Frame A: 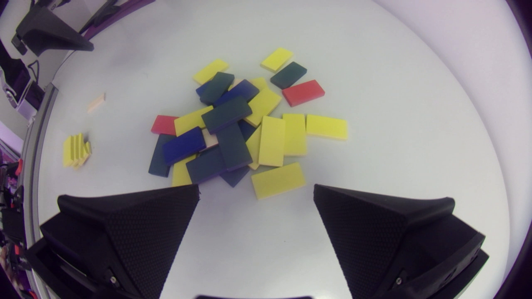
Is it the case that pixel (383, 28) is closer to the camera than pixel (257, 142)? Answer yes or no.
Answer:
No.
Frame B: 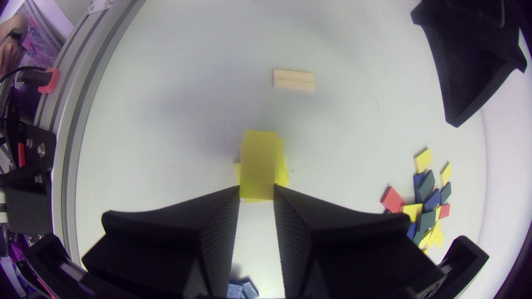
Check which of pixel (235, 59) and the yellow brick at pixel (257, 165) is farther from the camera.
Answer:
Pixel (235, 59).
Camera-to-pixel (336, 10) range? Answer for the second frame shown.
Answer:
8.3 inches.
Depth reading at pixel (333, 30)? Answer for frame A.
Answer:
9.9 inches.
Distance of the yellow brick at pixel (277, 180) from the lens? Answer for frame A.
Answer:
6.0 inches.
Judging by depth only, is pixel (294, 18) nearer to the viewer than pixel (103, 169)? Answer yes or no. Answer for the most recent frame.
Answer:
No.
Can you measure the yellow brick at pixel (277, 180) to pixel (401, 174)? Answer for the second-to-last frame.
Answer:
5.1 inches.
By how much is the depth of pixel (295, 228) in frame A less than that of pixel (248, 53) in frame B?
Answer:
1.5 inches.
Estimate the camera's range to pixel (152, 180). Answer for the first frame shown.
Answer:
6.4 inches.
